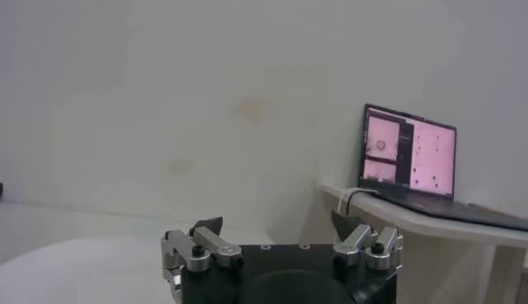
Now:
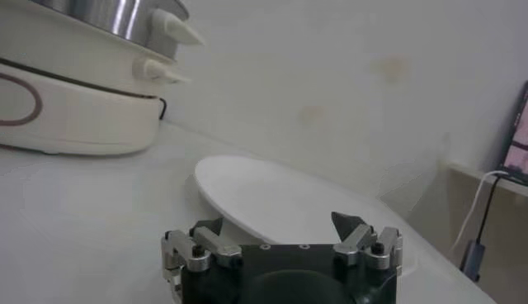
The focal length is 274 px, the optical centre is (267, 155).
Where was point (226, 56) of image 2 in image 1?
[72, 119]
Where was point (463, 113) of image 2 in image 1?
[322, 138]
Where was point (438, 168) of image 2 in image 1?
[313, 191]
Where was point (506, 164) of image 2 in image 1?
[364, 176]
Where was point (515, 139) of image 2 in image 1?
[367, 153]
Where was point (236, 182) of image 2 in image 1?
[56, 278]
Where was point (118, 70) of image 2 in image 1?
out of view
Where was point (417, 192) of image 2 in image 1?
[299, 217]
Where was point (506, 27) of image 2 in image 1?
[337, 62]
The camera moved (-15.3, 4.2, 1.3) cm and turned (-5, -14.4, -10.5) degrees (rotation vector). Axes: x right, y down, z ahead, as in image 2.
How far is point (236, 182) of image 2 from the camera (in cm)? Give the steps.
In image 1: (56, 278)
Lens distortion: small
With the camera's turn undone = (56, 278) rotated by (5, 14.4, 10.5) degrees = (140, 208)
Parallax in x = 140 - 236 = -96 px
Pixels from centre = 140 - 267 = -127 px
Depth = (focal length · move right - pixels from centre · move ahead) / parallax = (274 · (-15.3) - (-127) · 1.3) / (-96) = (-4192.2 - (-165.1)) / (-96) = -4027.1 / (-96) = 41.9 cm
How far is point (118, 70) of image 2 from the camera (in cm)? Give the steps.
In image 1: out of view, so can't triangulate
Estimated depth ≈ 31.3 cm
